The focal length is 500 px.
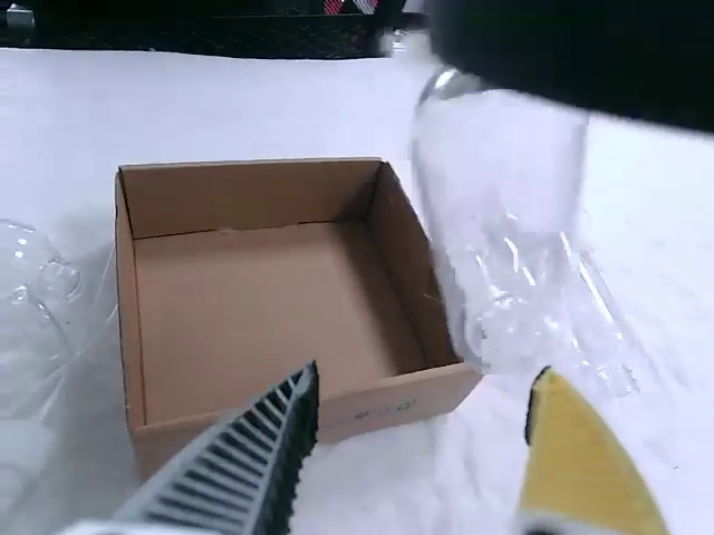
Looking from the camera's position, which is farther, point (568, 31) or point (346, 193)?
point (346, 193)

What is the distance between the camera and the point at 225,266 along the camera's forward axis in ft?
0.962

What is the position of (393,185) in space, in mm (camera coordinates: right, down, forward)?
(21, -49, 295)

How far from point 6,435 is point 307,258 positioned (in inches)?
6.75

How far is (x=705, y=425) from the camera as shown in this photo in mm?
299

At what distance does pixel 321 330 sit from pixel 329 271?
0.141ft

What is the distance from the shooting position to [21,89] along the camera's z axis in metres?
0.358

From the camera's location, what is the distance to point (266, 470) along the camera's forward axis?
0.089 meters

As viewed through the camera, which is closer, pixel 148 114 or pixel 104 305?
pixel 104 305

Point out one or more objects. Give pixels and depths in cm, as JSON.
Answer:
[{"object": "shallow brown cardboard box", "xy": [256, 313], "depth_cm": 27.7}]

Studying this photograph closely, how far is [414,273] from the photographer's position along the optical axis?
0.281 metres

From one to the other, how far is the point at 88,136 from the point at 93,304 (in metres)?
0.142

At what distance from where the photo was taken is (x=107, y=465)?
8.50 inches

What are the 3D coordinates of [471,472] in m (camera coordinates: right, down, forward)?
(0.056, 0.100, 0.248)

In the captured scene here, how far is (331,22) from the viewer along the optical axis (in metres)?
0.565

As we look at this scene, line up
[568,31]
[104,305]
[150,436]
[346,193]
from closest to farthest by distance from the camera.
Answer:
[568,31]
[150,436]
[104,305]
[346,193]

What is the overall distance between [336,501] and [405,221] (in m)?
0.148

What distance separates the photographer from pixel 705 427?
29.8cm
